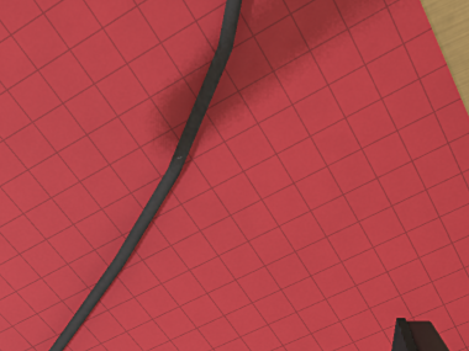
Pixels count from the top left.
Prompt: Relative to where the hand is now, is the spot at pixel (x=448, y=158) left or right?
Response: The spot at pixel (x=448, y=158)? right.

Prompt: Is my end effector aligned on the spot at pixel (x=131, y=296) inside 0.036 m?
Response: Yes.

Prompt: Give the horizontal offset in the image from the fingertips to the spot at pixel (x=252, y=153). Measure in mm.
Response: 13 mm right or so.

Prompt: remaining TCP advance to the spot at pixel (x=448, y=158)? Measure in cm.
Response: Roughly 3.2 cm.

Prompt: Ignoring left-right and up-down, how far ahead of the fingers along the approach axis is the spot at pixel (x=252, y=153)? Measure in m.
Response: 0.032 m ahead.

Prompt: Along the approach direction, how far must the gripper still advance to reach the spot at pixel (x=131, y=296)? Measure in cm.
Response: About 3.3 cm along the axis.

